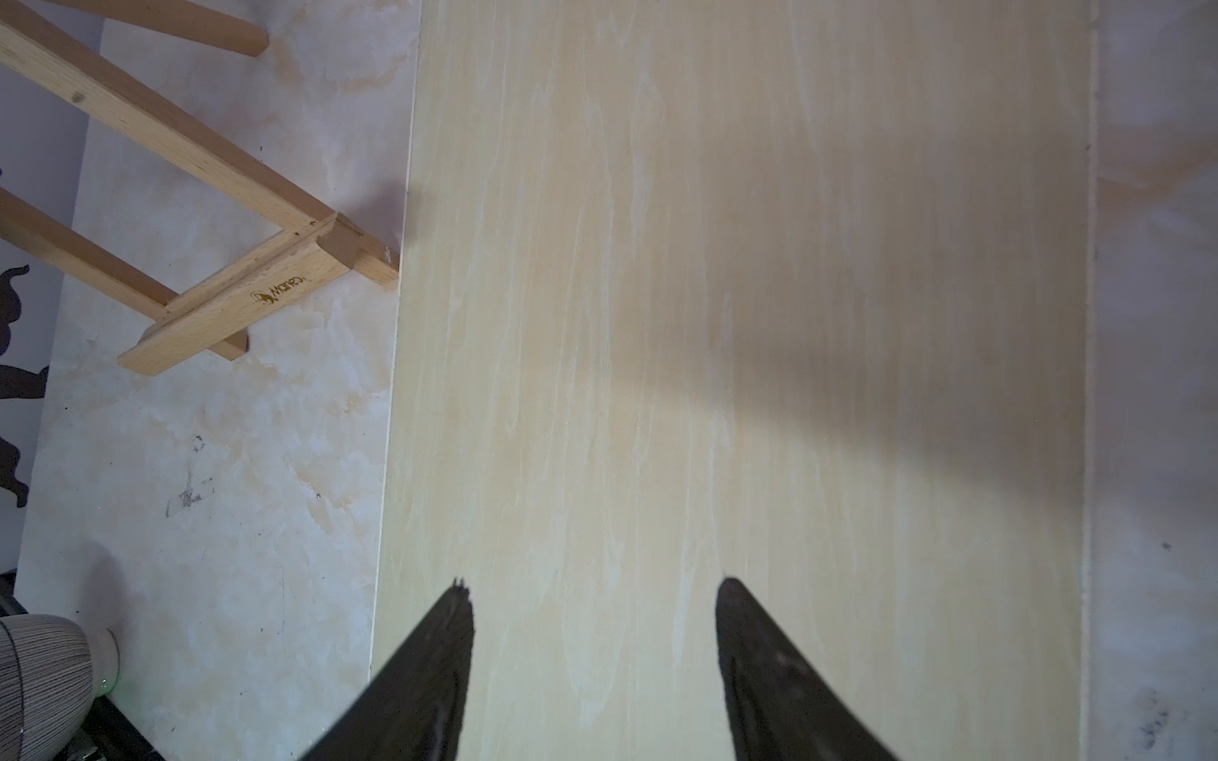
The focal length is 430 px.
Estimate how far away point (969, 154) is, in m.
0.155
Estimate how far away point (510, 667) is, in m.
0.213
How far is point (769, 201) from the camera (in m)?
0.180
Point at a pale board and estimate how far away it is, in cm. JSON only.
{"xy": [742, 328], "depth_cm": 18.0}
